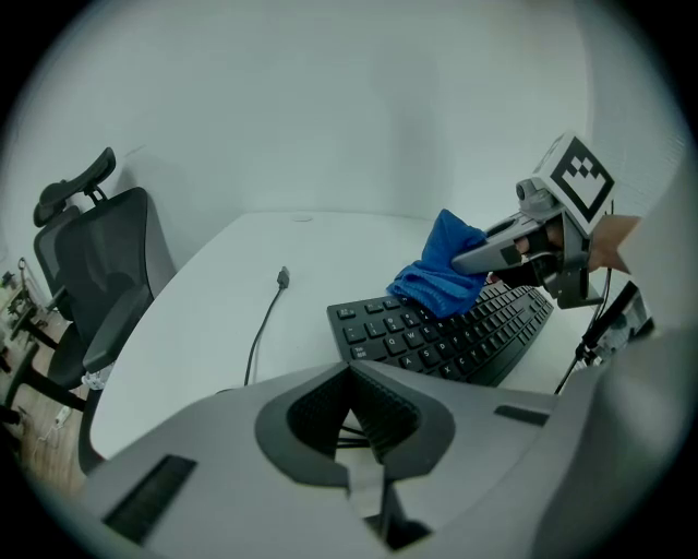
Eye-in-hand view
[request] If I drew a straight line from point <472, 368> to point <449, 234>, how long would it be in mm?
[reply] 131
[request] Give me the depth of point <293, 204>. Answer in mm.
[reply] 480
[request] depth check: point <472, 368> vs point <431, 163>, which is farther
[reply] point <431, 163>
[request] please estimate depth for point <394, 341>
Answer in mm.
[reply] 126
